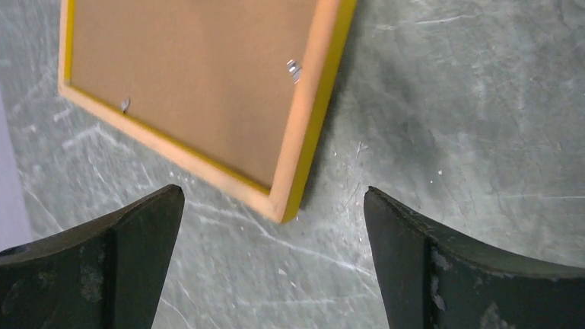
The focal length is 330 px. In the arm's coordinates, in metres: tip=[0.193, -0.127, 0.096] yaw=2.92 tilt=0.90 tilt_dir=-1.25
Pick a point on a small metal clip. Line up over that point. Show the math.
Small metal clip: at (294, 68)
Where the gripper would land: (348, 157)
Gap right in the picture ≈ -0.035 m
Gap up in the picture ≈ 0.060 m
Picture right, in the arm's axes = (cos(yaw), sin(yaw)) = (cos(2.92), sin(2.92)) = (-0.976, 0.220)
Picture up, in the arm's axes = (-sin(yaw), cos(yaw)) = (-0.220, -0.976)
Move = gap right × picture right + gap up × picture up = -0.035 × (-0.976, 0.220) + 0.060 × (-0.220, -0.976) = (0.021, -0.066) m
Goal = tip + move = (0.193, -0.127) + (0.021, -0.066) = (0.214, -0.193) m
Length of the move = √(0.021² + (-0.066)²) = 0.069 m
Lined up already (within 0.02 m)? 0.069 ≥ 0.02, so no
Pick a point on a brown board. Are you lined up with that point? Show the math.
Brown board: at (185, 33)
Where the gripper would land: (348, 157)
Gap right in the picture ≈ -0.143 m
Gap up in the picture ≈ 0.093 m
Picture right, in the arm's axes = (cos(yaw), sin(yaw)) = (cos(2.92), sin(2.92)) = (-0.976, 0.220)
Picture up, in the arm's axes = (-sin(yaw), cos(yaw)) = (-0.220, -0.976)
Move = gap right × picture right + gap up × picture up = -0.143 × (-0.976, 0.220) + 0.093 × (-0.220, -0.976) = (0.119, -0.122) m
Goal = tip + move = (0.193, -0.127) + (0.119, -0.122) = (0.312, -0.249) m
Length of the move = √(0.119² + (-0.122)²) = 0.170 m
Lined up (within 0.02 m)? 0.170 ≥ 0.02, so no
